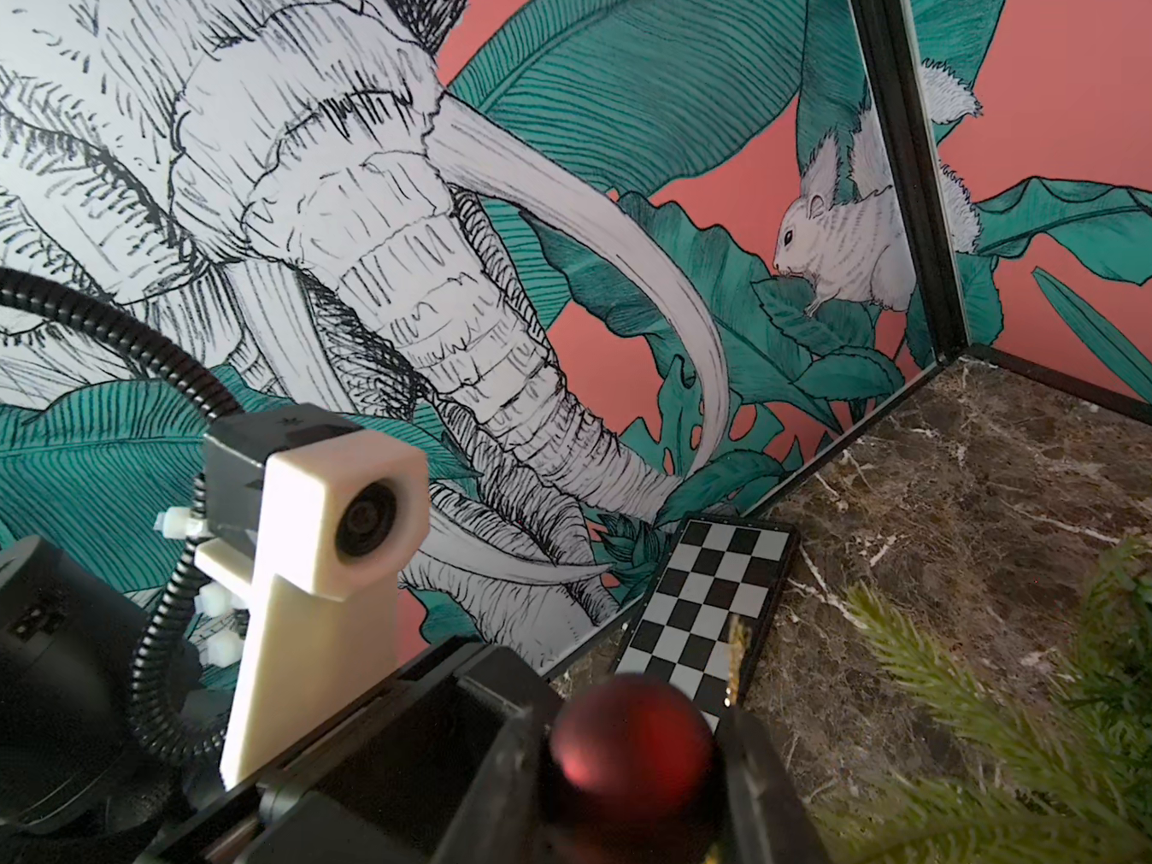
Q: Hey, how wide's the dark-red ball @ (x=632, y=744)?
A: 2.2cm
